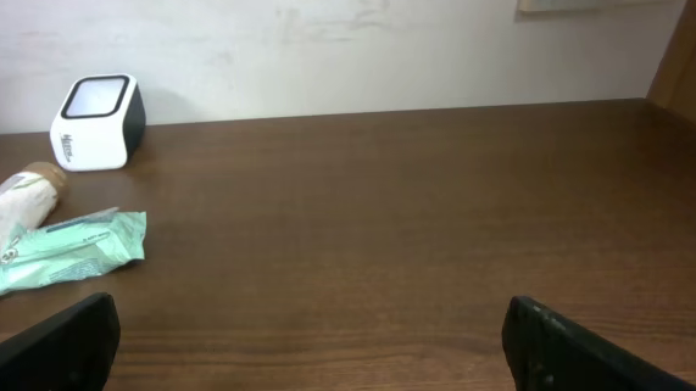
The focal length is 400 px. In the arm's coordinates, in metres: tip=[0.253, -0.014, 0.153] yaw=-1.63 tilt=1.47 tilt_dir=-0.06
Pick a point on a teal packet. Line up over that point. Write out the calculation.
Teal packet: at (70, 251)
Spot straight below the gripper: below the picture
Error right in the picture ~ -0.207 m
Error up in the picture ~ 0.183 m
Picture right, in the arm's axes = (cos(yaw), sin(yaw)) = (cos(-1.63), sin(-1.63)) = (-0.059, -0.998)
Picture up, in the arm's axes = (-sin(yaw), cos(yaw)) = (0.998, -0.059)
Move = error right * picture right + error up * picture up = -0.207 * (-0.059, -0.998) + 0.183 * (0.998, -0.059) = (0.195, 0.196) m
Goal = tip + move = (0.253, -0.014) + (0.195, 0.196) = (0.448, 0.182) m
Length of the move = sqrt(0.195**2 + 0.196**2) = 0.276 m
Already lined up (within 0.02 m)? 0.276 >= 0.02, so no
